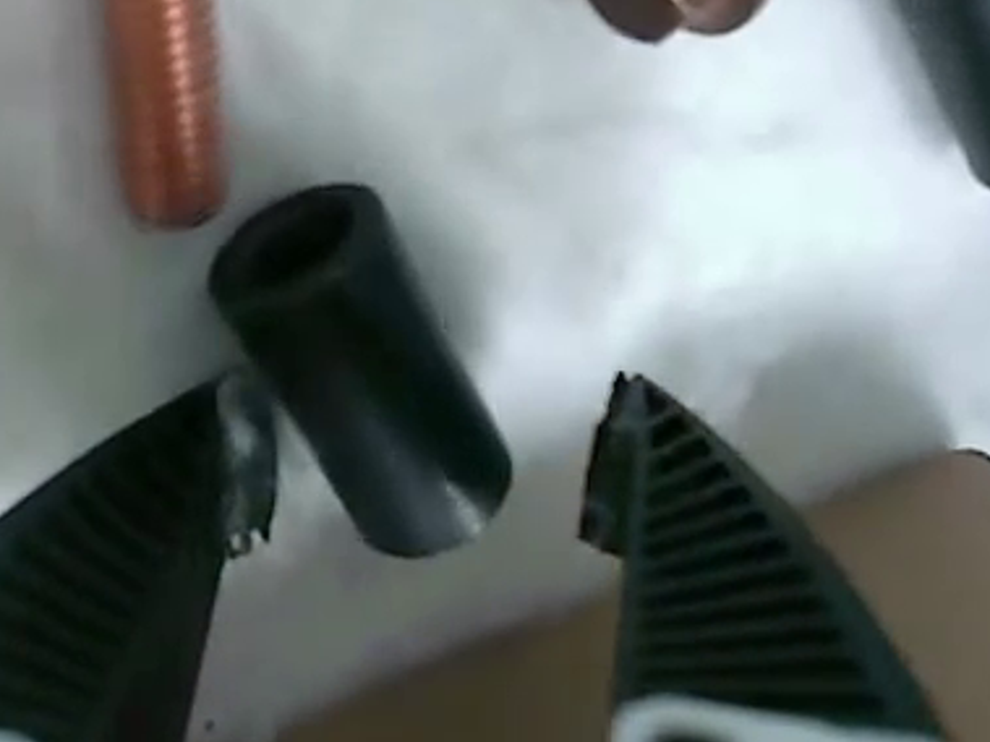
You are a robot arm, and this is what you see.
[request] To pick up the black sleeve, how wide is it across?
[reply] 0.017m.
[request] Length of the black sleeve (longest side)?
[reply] 0.040m.
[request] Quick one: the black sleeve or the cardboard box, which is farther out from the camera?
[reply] The cardboard box.
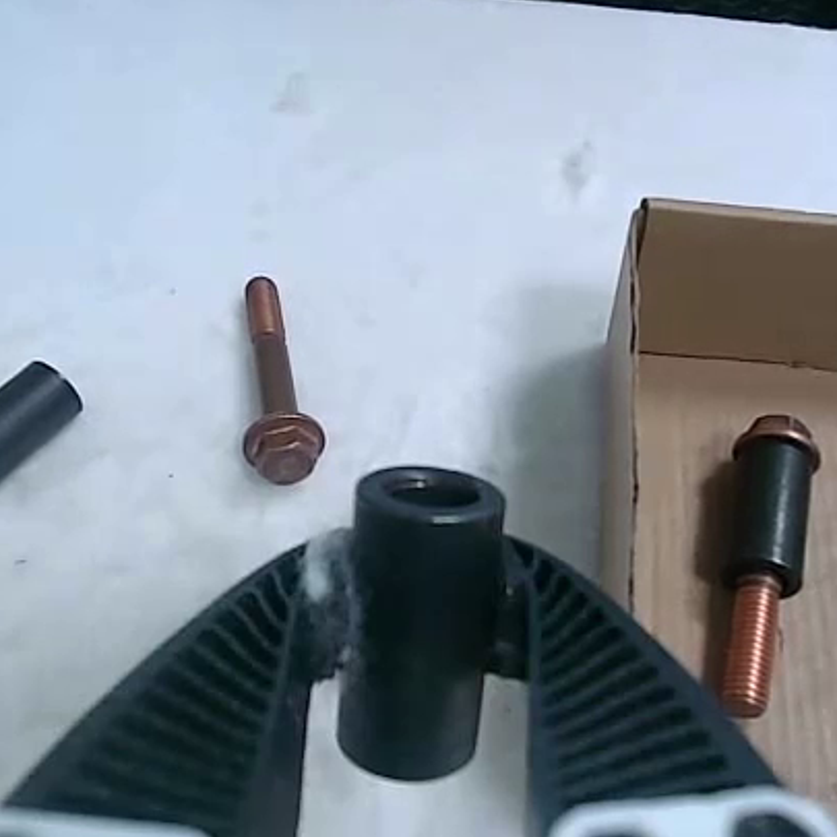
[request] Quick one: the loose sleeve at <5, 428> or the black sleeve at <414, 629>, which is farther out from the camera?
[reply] The loose sleeve.
